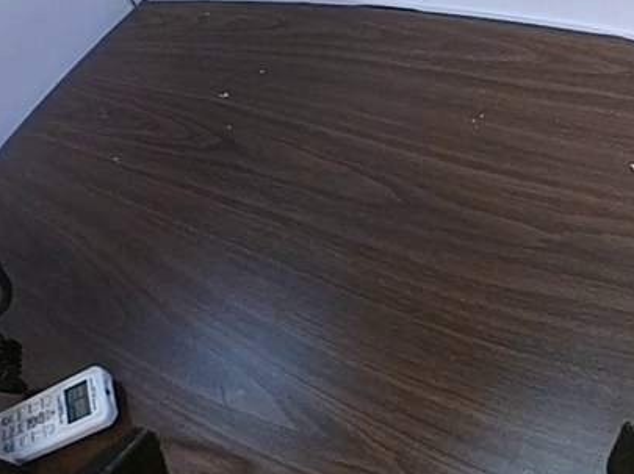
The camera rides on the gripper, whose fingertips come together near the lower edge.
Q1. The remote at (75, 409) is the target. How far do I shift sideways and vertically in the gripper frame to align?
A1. left by 229 millimetres and down by 199 millimetres

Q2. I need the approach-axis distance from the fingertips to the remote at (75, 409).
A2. 169 millimetres

